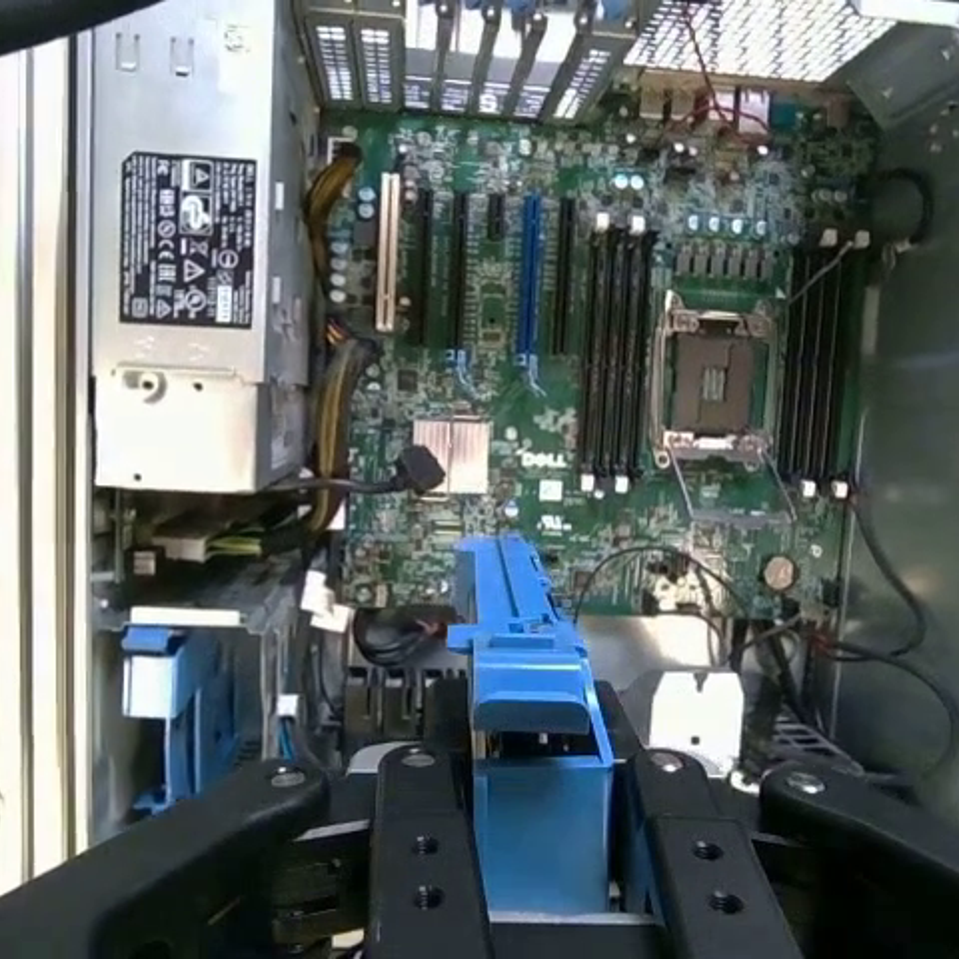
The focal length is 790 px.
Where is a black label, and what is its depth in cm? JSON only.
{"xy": [186, 204], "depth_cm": 30.0}
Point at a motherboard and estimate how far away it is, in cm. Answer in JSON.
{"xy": [612, 308], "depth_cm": 46.2}
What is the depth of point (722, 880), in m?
0.079
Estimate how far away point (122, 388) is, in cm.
30.6
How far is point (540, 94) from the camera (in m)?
0.413
